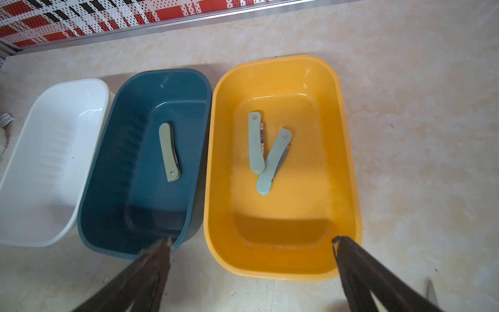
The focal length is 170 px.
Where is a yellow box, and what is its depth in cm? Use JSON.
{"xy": [269, 235], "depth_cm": 24.1}
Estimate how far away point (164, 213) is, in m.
0.276
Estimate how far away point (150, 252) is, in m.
0.083
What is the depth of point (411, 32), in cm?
29.0
